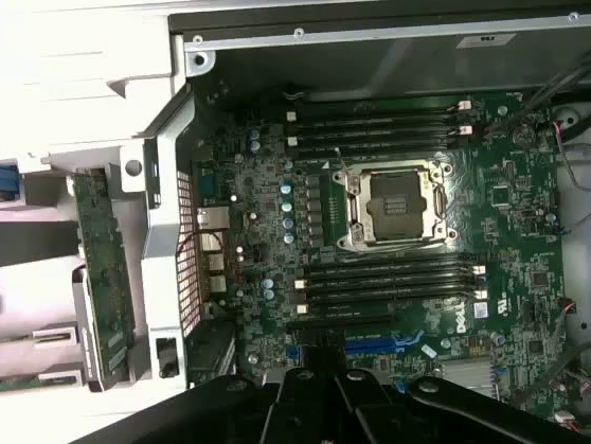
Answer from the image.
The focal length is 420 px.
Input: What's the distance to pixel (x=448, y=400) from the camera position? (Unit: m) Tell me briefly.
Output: Pixel (x=448, y=400) appears at a camera distance of 0.096 meters.
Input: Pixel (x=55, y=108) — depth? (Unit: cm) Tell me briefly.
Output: Pixel (x=55, y=108) appears at a camera distance of 36.7 centimeters.
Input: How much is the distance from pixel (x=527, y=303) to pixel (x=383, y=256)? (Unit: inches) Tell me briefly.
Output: Straight-line distance, pixel (x=527, y=303) to pixel (x=383, y=256): 5.2 inches.
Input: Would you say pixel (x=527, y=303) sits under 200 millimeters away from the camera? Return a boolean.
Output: false
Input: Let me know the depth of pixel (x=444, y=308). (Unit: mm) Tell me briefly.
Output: In this image, the depth of pixel (x=444, y=308) is roughly 358 millimeters.
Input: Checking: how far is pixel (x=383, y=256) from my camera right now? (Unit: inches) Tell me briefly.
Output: In this image, the depth of pixel (x=383, y=256) is roughly 14.0 inches.
